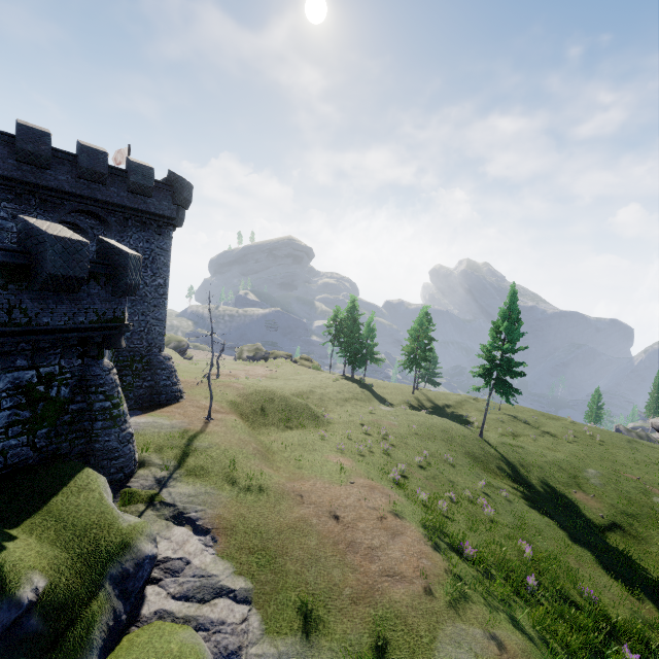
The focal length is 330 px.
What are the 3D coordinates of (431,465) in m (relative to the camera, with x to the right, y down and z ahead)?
(7.46, 9.93, 23.98)

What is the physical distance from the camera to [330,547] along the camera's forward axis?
12.6 metres

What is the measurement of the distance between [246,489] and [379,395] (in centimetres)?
3022

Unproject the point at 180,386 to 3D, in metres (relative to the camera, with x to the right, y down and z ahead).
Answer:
(-10.89, 4.18, 24.12)

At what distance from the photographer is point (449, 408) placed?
4628 centimetres

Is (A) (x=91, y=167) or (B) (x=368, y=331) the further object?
(B) (x=368, y=331)

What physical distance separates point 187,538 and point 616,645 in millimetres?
17445

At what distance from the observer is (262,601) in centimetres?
1045

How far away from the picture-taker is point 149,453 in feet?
53.0

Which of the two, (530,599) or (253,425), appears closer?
(530,599)

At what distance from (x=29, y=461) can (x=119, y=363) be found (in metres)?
10.7

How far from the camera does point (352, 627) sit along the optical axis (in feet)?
32.6

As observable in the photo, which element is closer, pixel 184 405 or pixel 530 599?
pixel 530 599

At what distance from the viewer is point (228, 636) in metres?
9.45

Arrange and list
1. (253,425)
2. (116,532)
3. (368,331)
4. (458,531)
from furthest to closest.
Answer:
(368,331), (253,425), (458,531), (116,532)

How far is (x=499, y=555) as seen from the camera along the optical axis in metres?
15.6

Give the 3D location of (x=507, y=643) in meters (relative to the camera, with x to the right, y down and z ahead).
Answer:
(5.10, 9.01, 9.47)

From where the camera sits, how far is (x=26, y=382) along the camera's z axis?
37.4 feet

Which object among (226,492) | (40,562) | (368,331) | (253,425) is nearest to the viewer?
(40,562)

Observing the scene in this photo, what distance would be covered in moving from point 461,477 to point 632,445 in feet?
96.1

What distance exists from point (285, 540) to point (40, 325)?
457 inches

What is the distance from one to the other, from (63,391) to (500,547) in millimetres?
20965

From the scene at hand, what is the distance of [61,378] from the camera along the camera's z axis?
12531 mm
